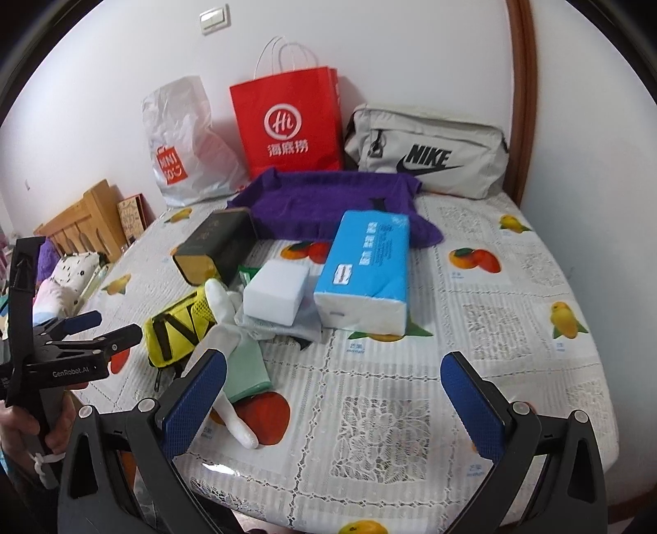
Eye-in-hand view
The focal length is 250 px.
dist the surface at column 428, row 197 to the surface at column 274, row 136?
36.4 centimetres
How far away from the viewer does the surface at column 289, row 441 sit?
18.2 centimetres
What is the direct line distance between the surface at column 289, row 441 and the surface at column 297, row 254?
25.7 centimetres
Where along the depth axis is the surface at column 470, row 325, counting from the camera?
24.8 centimetres
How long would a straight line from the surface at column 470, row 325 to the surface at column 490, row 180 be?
38.2 centimetres
